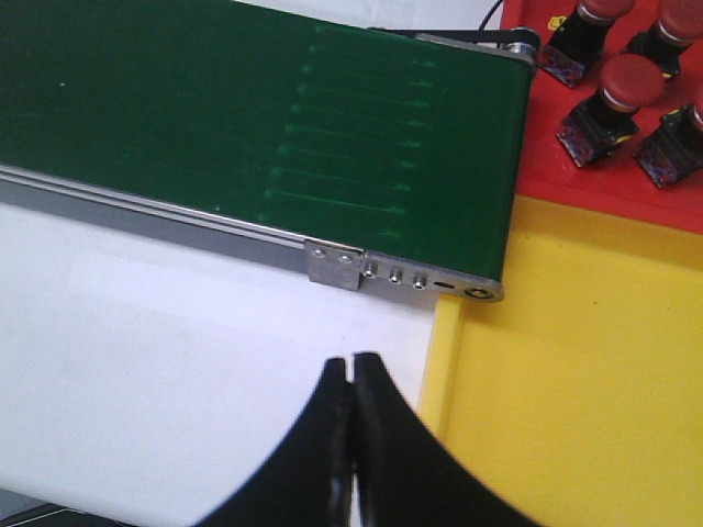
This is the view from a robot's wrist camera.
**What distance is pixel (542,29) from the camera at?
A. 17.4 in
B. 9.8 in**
A. 17.4 in

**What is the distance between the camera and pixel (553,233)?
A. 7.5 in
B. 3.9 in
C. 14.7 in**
C. 14.7 in

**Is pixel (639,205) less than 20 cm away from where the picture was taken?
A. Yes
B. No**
B. No

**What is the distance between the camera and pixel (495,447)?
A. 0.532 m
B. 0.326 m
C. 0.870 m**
B. 0.326 m

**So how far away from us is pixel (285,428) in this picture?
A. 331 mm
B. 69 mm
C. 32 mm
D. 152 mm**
A. 331 mm

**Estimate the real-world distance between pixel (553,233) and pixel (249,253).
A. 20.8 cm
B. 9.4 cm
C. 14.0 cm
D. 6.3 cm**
A. 20.8 cm

